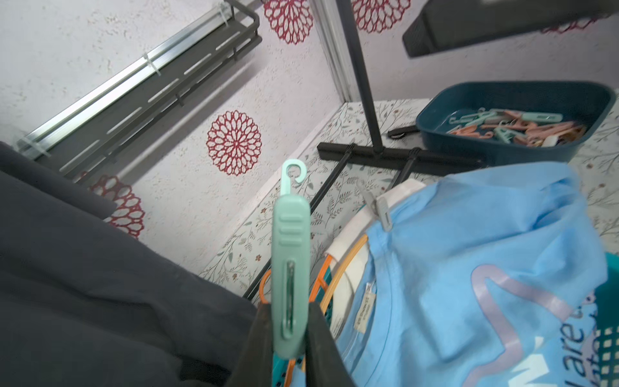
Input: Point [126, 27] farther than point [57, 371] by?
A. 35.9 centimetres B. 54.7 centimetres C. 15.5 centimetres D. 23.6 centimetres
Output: D
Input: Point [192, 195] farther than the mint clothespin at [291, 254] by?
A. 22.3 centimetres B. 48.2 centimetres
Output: B
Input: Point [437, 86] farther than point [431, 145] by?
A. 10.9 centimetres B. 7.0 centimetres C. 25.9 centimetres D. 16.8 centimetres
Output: D
